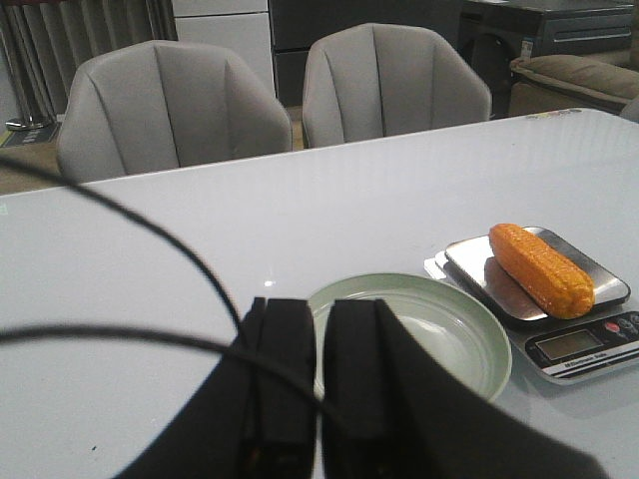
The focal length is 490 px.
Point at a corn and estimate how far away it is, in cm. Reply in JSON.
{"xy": [560, 286], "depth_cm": 42.8}
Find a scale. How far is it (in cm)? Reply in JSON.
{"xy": [569, 351], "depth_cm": 42.6}
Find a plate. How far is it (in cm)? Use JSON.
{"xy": [451, 324], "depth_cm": 48.3}
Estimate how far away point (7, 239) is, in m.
0.707
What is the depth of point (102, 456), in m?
0.388
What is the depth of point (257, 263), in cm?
61.5
